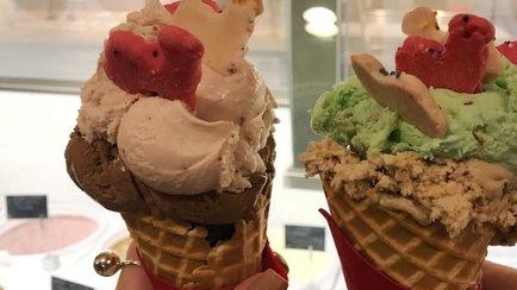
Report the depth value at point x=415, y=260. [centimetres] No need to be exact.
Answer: 34
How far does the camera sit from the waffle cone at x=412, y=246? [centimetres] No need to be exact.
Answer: 34
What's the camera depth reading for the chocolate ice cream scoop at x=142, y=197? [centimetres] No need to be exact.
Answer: 35
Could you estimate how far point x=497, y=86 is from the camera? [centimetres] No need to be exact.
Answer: 34
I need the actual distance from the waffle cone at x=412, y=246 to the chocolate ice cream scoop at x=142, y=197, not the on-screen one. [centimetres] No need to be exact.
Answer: 10
